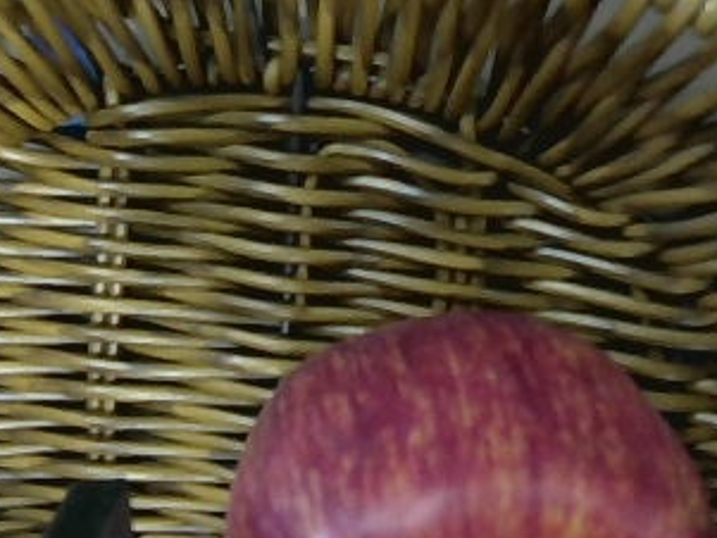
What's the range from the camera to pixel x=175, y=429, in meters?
About 0.210 m
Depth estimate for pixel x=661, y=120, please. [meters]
About 0.169 m
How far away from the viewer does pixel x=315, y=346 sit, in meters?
About 0.200 m
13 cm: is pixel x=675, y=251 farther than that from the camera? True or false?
True
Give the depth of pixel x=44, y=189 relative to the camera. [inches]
About 7.7 in
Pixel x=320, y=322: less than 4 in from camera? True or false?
False
